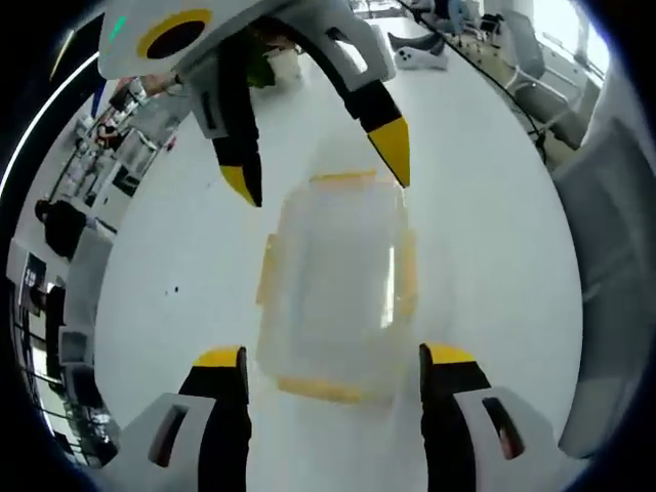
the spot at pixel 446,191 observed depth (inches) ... 9.2
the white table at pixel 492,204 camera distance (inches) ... 8.3
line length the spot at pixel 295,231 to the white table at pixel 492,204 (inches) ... 9.8
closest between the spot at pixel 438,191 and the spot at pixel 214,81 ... spot at pixel 214,81
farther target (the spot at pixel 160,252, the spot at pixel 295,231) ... spot at pixel 160,252
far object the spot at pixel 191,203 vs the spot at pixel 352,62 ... spot at pixel 191,203
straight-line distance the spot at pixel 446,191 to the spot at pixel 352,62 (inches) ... 8.2
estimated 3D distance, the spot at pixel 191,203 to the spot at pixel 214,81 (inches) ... 14.4
